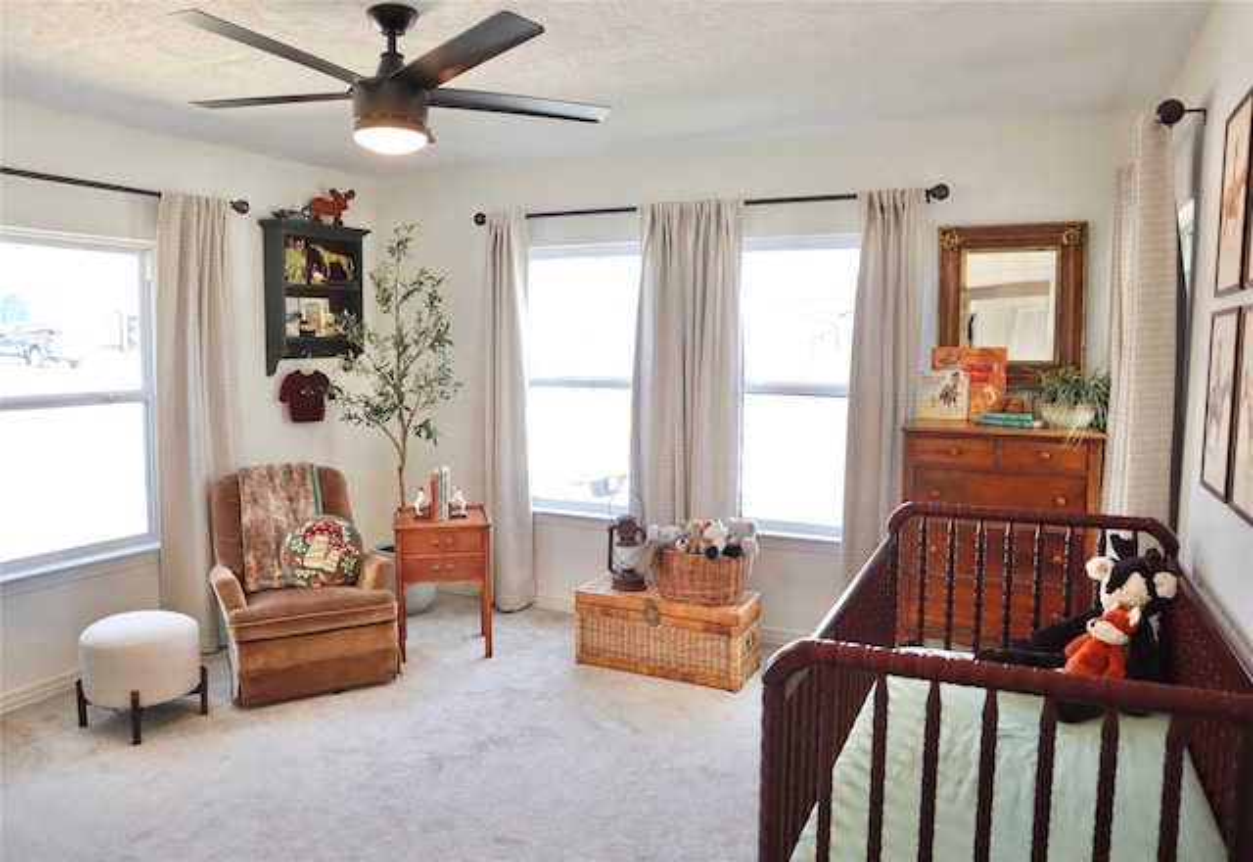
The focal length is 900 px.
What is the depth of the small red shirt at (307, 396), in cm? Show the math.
Edge pixels: (301, 370), (301, 423)
Actual size ≈ 27.6 cm
Apparent size = 423 − 370 = 53 px
Distance from the camera = focal length × actual size / apparent size = 900 × 27.6 / 53 = 468.7 cm
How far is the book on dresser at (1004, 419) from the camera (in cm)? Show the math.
Edge pixels: (975, 420), (1041, 422)
Actual size ≈ 25.8 cm
Apparent size = √((1041 − 975)² + (422 − 420)²) = 66 px
Distance from the camera = focal length × actual size / apparent size = 900 × 25.8 / 66 = 351.8 cm
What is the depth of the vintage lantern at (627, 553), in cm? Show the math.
Edge pixels: (625, 515), (627, 592)
Actual size ≈ 34.3 cm
Apparent size = √((627 − 625)² + (592 − 515)²) = 77 px
Distance from the camera = focal length × actual size / apparent size = 900 × 34.3 / 77 = 400.9 cm
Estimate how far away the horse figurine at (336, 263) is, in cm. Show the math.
Edge pixels: (309, 247), (355, 266)
Actual size ≈ 26.6 cm
Apparent size = √((355 − 309)² + (266 − 247)²) = 50 px
Distance from the camera = focal length × actual size / apparent size = 900 × 26.6 / 50 = 478.8 cm
